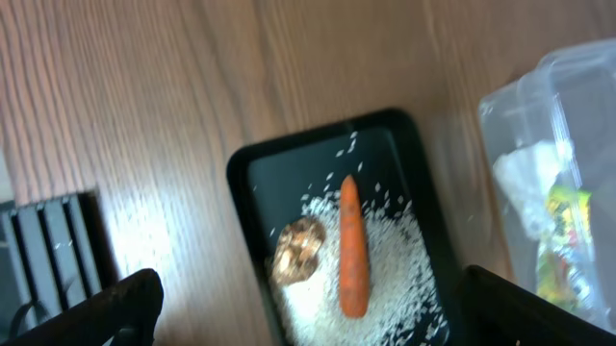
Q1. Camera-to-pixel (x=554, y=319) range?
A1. 2.4 inches

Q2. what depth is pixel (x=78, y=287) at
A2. 10.4 inches

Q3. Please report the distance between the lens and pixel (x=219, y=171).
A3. 12.2 inches

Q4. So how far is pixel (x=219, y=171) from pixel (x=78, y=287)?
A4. 6.1 inches

